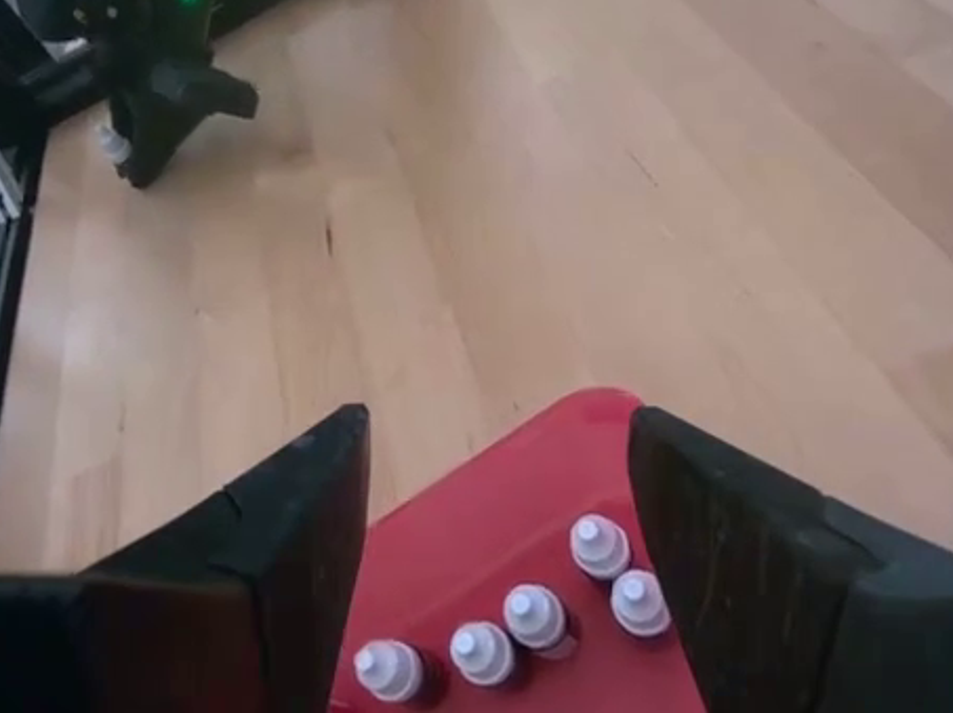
**Question:** How far must I push the gripper forward so the fingertips line up with the small white-capped bottle @ (x=535, y=610)? Tell me briefly.
**Answer:** 2.6 inches.

**Question:** Give the distance from the end effector fingertips to the white cap @ (x=638, y=598). Tell me briefly.
**Answer:** Distance is 4.5 inches.

**Question:** lateral offset of the small white-capped bottle @ (x=535, y=610) from the gripper fingers? Tell me briefly.
**Answer:** From here, 0.7 inches right.

**Question:** How far do you have to raise or lower the gripper, in its own frame, to point straight at the small white-capped bottle @ (x=535, y=610)? Tell me briefly.
**Answer:** Just 3.7 inches down.

